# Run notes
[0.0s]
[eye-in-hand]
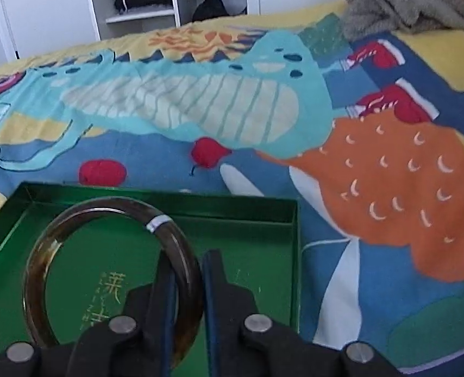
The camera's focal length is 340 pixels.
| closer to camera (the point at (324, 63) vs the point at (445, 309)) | the point at (445, 309) |
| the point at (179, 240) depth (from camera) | 115 mm |
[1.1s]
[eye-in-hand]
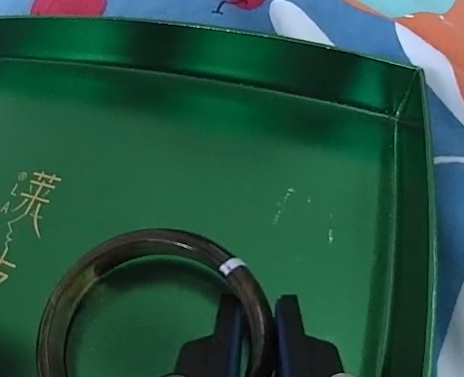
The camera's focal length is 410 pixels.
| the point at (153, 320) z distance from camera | 127 mm |
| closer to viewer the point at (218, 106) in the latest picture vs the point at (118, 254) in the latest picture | the point at (118, 254) in the latest picture |
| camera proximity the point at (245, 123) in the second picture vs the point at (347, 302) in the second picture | the point at (347, 302) in the second picture |
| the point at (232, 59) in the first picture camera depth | 642 mm |
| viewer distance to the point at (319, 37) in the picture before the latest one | 705 mm |
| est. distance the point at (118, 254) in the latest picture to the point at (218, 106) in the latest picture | 88 mm |
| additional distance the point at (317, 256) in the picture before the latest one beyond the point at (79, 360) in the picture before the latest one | 202 mm |
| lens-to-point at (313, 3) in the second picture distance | 218 mm |
